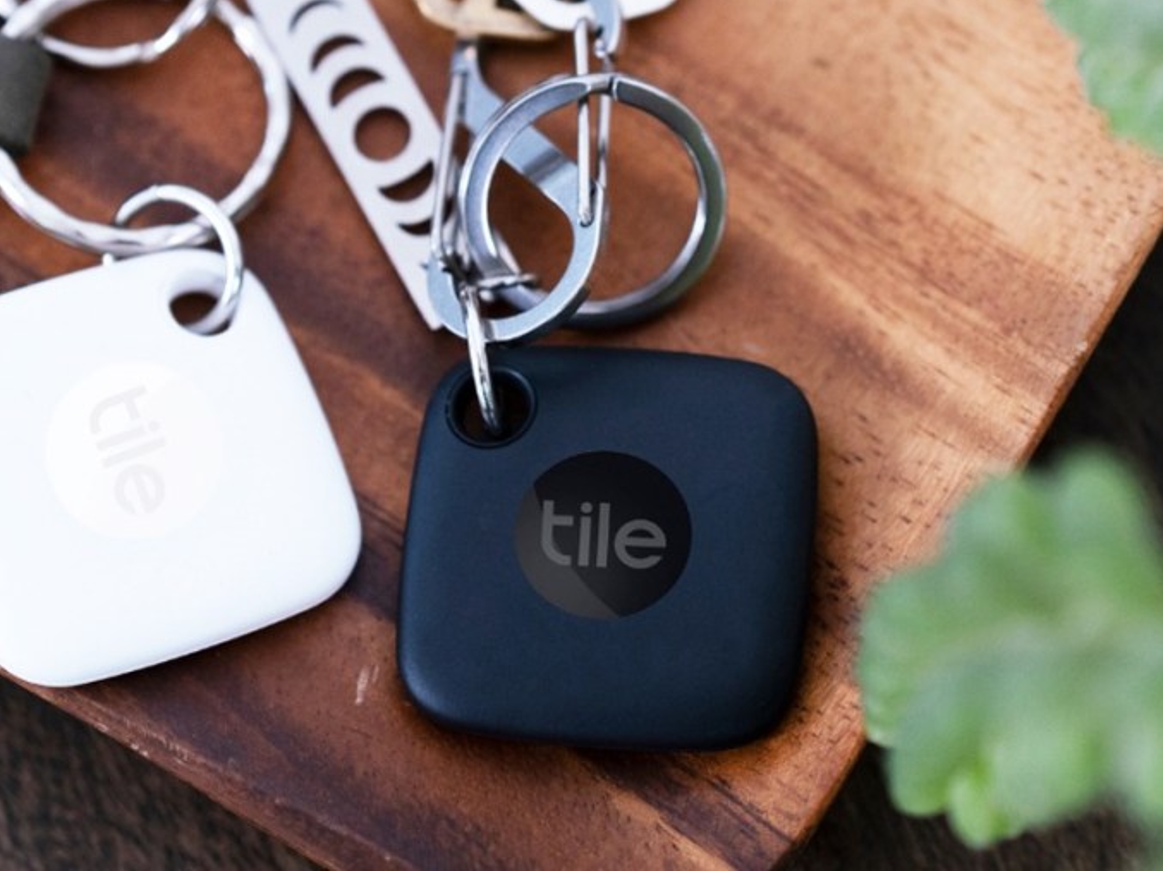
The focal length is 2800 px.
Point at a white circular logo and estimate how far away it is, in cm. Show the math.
Pixel: (134, 450)
Edge pixels: (54, 488), (215, 413)
Apparent span = sqrt((215 - 54)**2 + (488 - 413)**2) = 178 px
True span ~ 1.6 cm
Depth = focal length * true span / apparent span = 2800 * 1.6 / 178 = 25.2 cm
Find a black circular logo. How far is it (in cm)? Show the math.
Pixel: (602, 535)
Edge pixels: (516, 536), (693, 533)
Apparent span = sqrt((693 - 516)**2 + (536 - 533)**2) = 177 px
True span ~ 1.6 cm
Depth = focal length * true span / apparent span = 2800 * 1.6 / 177 = 25.3 cm
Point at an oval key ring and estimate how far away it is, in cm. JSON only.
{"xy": [167, 232], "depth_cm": 27.0}
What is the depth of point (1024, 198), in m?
0.269
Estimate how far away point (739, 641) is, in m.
0.248
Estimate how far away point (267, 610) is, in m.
0.255
